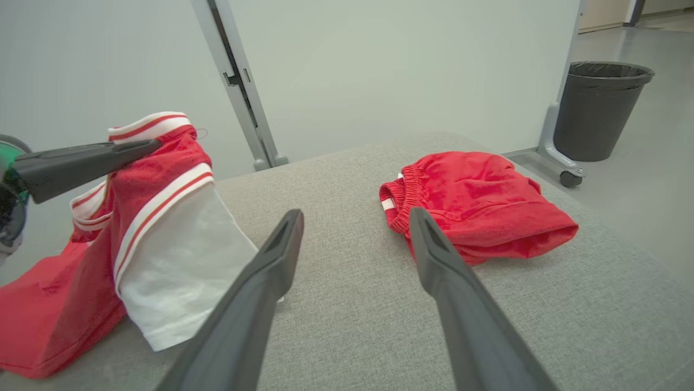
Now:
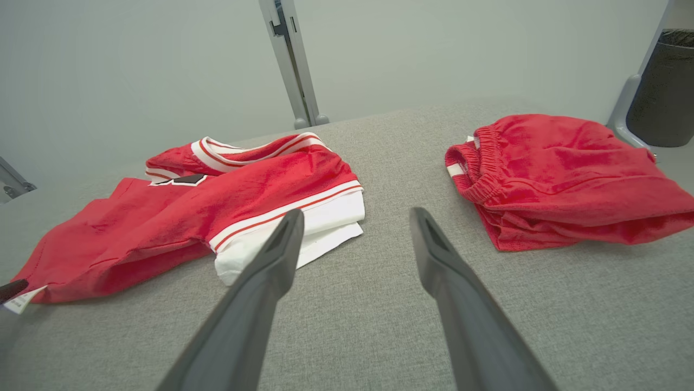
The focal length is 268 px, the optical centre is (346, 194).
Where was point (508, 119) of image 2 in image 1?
[428, 158]
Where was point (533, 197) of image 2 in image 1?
[445, 225]
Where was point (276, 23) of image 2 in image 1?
[230, 74]
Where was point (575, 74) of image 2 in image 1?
[503, 106]
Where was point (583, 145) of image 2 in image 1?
[488, 176]
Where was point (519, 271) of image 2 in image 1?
hidden
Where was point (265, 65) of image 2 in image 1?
[222, 112]
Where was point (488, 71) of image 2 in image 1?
[428, 108]
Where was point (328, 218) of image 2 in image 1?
hidden
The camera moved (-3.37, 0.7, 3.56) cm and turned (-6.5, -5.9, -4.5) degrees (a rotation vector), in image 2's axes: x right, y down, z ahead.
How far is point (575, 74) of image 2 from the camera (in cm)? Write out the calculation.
In image 1: (503, 106)
Lens distortion: too large to triangulate
Depth by eye ~ 77.9 cm
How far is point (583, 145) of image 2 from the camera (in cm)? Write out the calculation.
In image 1: (488, 176)
Lens distortion: too large to triangulate
Depth by eye ~ 26.4 cm
